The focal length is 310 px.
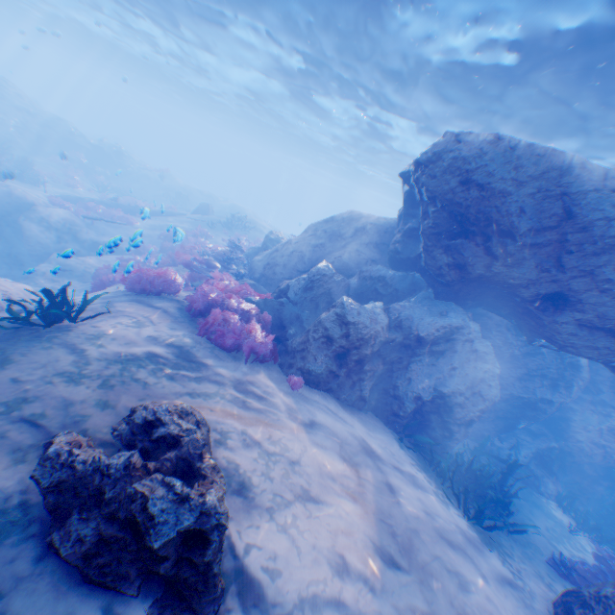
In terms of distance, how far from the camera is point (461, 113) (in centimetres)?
1533

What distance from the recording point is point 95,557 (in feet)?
8.50

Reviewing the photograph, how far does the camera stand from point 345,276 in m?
10.4

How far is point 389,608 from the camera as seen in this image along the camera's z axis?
3498mm

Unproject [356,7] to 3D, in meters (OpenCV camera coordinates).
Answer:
(1.76, -10.89, 11.16)

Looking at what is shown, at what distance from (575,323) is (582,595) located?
498 cm

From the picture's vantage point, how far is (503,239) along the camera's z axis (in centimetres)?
685

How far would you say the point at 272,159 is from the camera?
72250mm

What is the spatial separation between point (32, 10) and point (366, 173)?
3877cm

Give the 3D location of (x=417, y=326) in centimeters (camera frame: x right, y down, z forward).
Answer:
(303, 52, 846)

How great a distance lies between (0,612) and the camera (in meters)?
2.36

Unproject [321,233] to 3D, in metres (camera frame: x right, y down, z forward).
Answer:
(0.56, -3.00, 12.41)

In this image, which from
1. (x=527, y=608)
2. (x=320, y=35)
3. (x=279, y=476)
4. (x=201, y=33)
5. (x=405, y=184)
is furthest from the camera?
(x=201, y=33)

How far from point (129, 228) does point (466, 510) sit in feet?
74.1

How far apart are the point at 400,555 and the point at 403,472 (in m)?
2.32

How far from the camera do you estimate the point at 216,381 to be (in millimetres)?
5672

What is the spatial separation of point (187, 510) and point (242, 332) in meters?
4.89

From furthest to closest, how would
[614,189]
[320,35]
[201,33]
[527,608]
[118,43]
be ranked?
[118,43], [201,33], [320,35], [614,189], [527,608]

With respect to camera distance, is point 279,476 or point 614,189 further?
point 614,189

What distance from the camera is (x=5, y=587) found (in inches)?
97.1

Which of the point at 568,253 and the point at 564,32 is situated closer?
the point at 568,253

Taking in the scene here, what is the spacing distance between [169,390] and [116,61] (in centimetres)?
5021

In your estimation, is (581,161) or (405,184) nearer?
(581,161)
